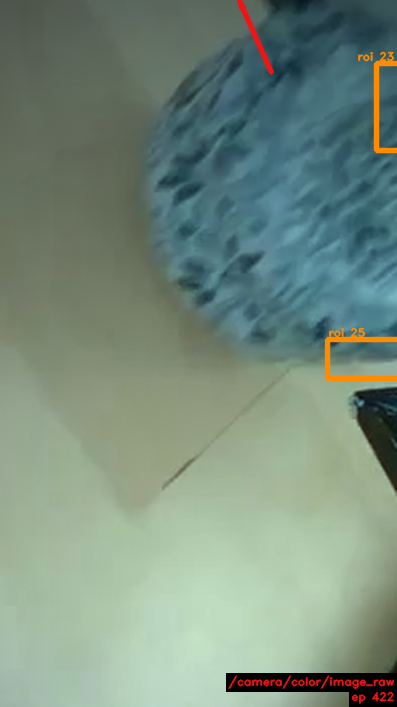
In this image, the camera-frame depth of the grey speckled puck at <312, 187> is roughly nine centimetres.
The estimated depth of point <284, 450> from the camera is fourteen centimetres.
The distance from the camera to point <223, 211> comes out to nine centimetres.
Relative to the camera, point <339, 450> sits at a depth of fifteen centimetres.
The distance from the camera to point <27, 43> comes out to eleven centimetres.
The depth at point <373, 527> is fifteen centimetres.
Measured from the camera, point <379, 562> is fifteen centimetres away.
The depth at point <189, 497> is thirteen centimetres.
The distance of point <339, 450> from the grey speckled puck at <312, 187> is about seven centimetres.
